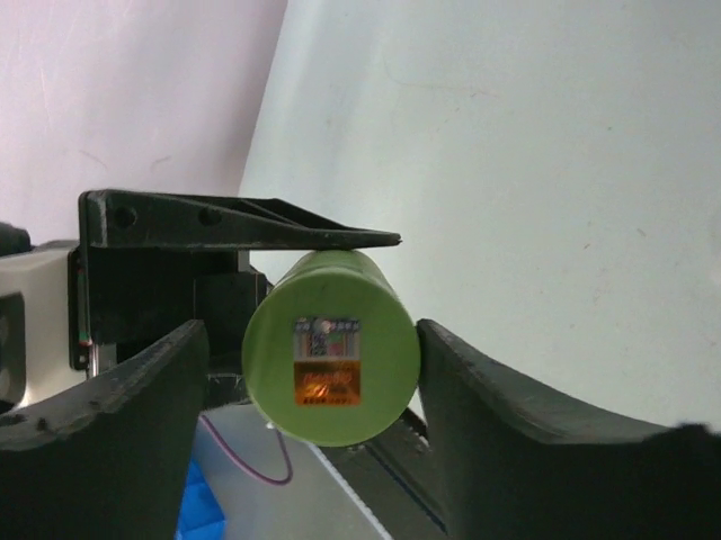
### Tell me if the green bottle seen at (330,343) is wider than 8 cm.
no

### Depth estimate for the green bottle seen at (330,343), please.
13.3 cm or so.

